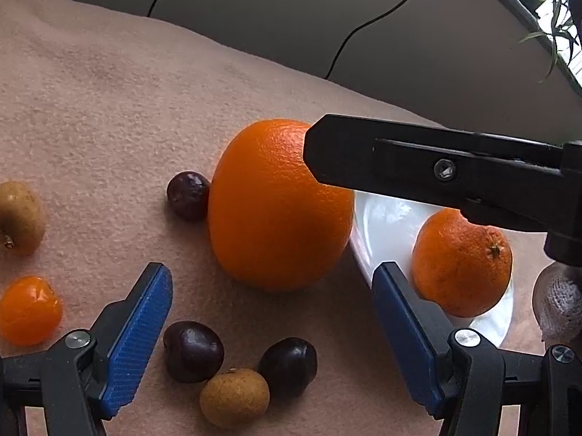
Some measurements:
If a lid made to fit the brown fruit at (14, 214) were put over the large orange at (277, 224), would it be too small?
yes
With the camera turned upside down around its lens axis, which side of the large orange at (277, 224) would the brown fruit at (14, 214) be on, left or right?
right
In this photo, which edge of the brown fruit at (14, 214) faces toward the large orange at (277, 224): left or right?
right
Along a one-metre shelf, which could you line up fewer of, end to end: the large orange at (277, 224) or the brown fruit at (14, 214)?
the large orange
